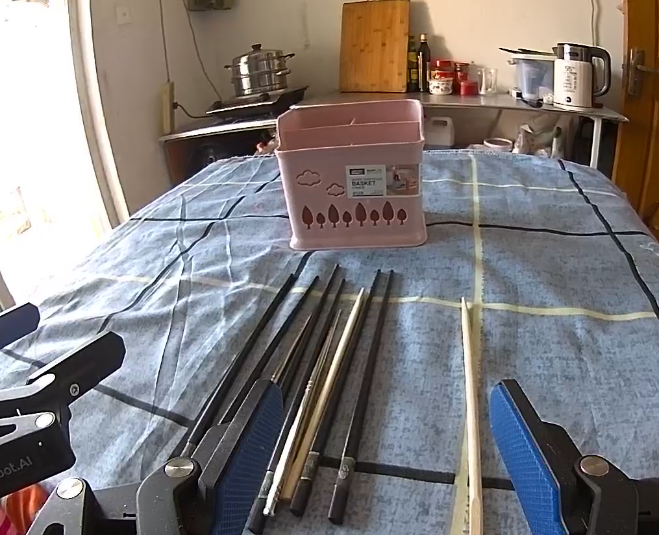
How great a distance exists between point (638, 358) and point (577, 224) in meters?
0.228

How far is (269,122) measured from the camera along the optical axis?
4.670 ft

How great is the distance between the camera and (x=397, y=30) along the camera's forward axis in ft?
4.870

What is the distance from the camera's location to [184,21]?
155.3 centimetres

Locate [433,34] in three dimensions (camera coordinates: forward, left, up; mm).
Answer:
(1497, -419, 1033)

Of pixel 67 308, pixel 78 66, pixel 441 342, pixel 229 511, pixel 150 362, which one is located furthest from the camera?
pixel 78 66

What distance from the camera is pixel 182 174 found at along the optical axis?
1.772 m

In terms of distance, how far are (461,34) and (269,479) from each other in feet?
5.867

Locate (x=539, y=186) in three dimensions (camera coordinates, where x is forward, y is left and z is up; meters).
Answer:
(0.524, -0.306, 0.124)

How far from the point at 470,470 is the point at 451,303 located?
156mm

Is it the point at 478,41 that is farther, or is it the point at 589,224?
the point at 478,41

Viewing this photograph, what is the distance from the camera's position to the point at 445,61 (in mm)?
1495

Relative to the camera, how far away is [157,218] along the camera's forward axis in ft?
1.914

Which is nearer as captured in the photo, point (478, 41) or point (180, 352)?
point (180, 352)

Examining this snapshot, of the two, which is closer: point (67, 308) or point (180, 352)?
point (180, 352)

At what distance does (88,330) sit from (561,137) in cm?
171.9

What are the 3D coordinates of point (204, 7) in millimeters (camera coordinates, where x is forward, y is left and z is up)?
(1631, 668, 1299)

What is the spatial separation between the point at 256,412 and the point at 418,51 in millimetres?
1761

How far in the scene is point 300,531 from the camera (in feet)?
0.552

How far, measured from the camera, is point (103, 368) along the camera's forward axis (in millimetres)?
156

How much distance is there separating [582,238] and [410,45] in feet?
4.900

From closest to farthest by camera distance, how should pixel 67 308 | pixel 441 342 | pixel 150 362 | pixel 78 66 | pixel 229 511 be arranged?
pixel 229 511 → pixel 441 342 → pixel 150 362 → pixel 67 308 → pixel 78 66

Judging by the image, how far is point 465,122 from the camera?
5.303 ft
